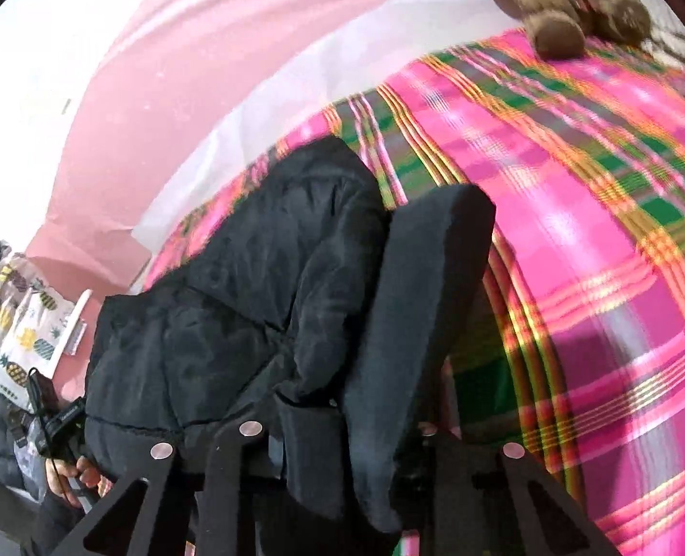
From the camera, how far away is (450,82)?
1.374 feet

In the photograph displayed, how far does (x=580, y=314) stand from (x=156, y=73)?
925mm

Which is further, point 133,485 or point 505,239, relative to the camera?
point 505,239

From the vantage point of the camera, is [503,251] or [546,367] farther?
[503,251]

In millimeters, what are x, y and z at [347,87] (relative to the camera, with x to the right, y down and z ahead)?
(15, -457, 604)

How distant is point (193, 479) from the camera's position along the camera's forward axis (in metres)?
0.06

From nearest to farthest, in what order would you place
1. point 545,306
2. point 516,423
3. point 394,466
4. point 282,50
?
point 394,466 → point 516,423 → point 545,306 → point 282,50

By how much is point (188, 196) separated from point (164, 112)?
295 mm

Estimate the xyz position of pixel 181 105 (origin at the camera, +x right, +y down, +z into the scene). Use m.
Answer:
(-0.422, -0.471, 0.609)

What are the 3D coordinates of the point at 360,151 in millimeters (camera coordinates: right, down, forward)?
(29, -203, 445)

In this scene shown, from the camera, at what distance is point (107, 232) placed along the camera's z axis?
919 millimetres

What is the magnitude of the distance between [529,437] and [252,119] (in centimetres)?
80.7

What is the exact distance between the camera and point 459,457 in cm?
6.7

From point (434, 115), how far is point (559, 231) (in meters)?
0.30

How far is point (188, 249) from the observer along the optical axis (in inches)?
25.84

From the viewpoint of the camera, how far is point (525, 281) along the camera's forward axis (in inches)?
6.74

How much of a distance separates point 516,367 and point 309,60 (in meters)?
0.71

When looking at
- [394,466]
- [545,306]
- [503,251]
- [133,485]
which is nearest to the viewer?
[133,485]

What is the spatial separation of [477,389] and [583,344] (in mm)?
71

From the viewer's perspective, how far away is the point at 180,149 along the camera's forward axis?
71.0cm

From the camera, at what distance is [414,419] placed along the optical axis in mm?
79

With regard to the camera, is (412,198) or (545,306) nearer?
(545,306)

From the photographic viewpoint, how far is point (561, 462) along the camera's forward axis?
0.320 ft
